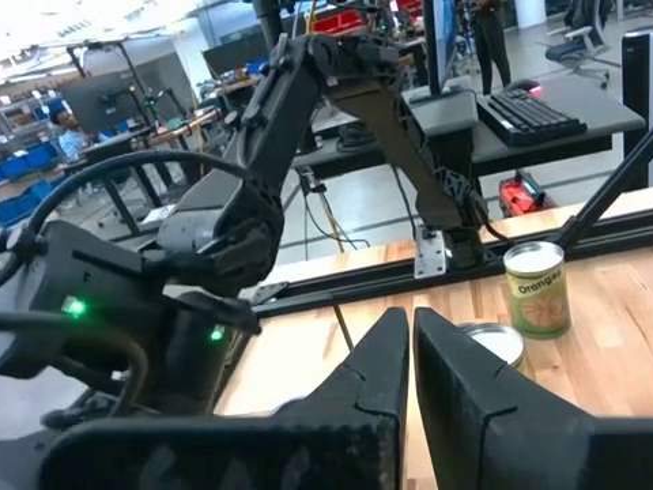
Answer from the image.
Could you tell me how far apart the orange-labelled can at pixel x=536, y=287 and the spot at x=173, y=321 really are?
=> Approx. 38.9 centimeters
Is the camera more than 20 centimeters away from the orange-labelled can at pixel x=536, y=287?
=> Yep
nearer the camera? the spot at x=372, y=154 or the spot at x=173, y=321
=> The spot at x=173, y=321
Quick one: how much further out is the spot at x=444, y=244 than the spot at x=177, y=380?
=> Approx. 47.7 centimeters
Pick the farther one: the spot at x=52, y=324 or the spot at x=438, y=76.
=> The spot at x=438, y=76
I want to know how far the spot at x=27, y=132 is from the camera.
=> Approx. 488.7 centimeters
